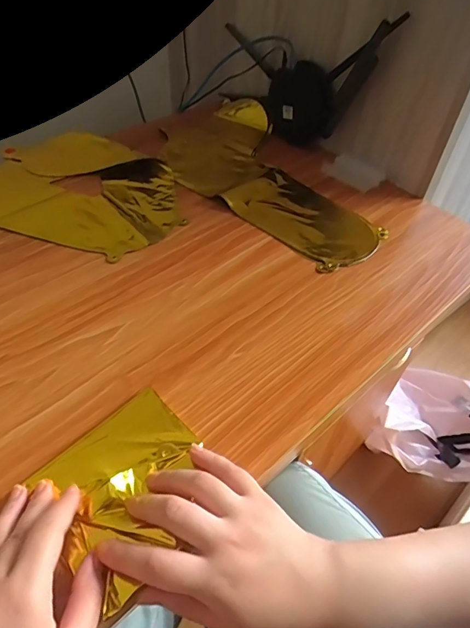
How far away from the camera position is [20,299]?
446mm

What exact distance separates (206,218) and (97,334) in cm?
21.6

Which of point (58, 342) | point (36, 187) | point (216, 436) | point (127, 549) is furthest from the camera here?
point (36, 187)

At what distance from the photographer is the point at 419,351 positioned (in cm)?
168.9

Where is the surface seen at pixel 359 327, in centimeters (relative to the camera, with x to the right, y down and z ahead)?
(12.7, 1.3, 44.7)

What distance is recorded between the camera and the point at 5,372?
0.386m

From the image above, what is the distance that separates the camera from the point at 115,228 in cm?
53.5

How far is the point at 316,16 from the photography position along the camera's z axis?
2.003ft

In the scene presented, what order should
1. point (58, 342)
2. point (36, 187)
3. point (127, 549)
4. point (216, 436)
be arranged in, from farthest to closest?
point (36, 187) > point (58, 342) > point (216, 436) > point (127, 549)

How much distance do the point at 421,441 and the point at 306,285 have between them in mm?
723

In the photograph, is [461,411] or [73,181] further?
[461,411]

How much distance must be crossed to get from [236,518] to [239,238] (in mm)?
327

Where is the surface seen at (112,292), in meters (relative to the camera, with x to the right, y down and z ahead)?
(-0.128, -0.022, 0.458)

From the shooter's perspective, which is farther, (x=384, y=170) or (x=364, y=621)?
(x=384, y=170)

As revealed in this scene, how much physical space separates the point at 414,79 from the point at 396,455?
2.296 ft

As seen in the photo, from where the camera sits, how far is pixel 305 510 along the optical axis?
1.670ft

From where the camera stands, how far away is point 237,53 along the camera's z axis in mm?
714

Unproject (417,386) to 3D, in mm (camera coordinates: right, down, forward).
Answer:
(461, 183, 1109)

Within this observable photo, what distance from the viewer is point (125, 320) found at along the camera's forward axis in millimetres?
434

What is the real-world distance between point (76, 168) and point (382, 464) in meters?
0.861

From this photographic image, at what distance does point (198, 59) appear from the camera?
2.647 ft

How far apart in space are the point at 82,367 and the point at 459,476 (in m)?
0.848

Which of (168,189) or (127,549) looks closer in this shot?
(127,549)
